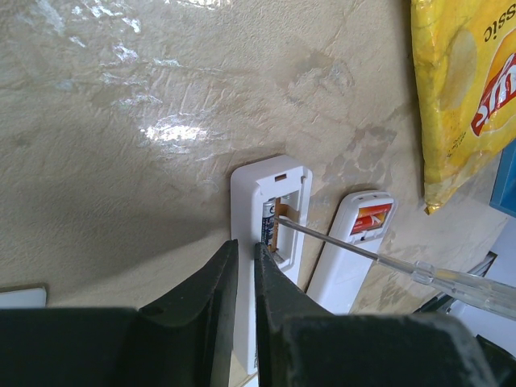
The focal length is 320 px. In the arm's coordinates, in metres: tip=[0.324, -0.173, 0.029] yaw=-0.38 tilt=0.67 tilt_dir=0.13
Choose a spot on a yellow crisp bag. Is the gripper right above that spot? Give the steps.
Yellow crisp bag: pixel (459, 97)
Where the gripper would land: (244, 246)
Offset right in the image ≈ 0.169 m
Offset up in the image ≈ 0.049 m
Image right, in the arm's axes = (cos(yaw), sin(yaw)) = (cos(-0.38), sin(-0.38)) = (0.929, -0.371)
Image up, in the arm's axes = (-sin(yaw), cos(yaw)) = (0.371, 0.929)
Move = offset right · image right + offset up · image up = 0.169 · (0.929, -0.371) + 0.049 · (0.371, 0.929) = (0.175, -0.017) m
New position = tip + move = (0.324, -0.173) + (0.175, -0.017) = (0.499, -0.190) m
Distance to move = √(0.175² + (-0.017)²) = 0.176 m
Lined up (within 0.02 m)? 0.176 ≥ 0.02, so no
